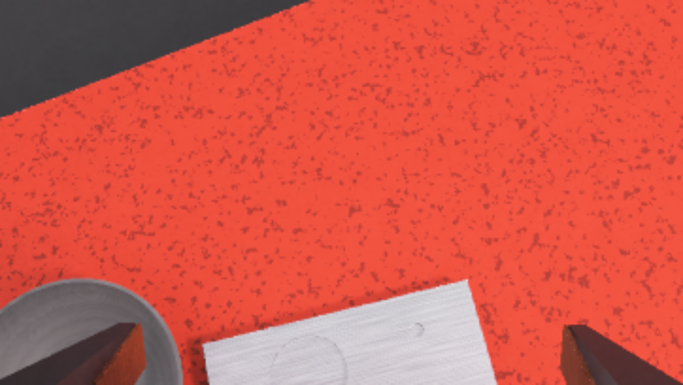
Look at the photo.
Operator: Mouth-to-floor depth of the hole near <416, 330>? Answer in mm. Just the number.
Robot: 3
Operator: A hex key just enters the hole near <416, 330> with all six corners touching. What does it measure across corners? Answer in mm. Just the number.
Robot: 8
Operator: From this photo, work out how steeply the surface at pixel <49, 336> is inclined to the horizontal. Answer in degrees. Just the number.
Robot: 45
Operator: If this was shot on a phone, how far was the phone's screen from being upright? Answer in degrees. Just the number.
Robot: 68
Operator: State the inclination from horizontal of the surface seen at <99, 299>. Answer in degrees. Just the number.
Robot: 57
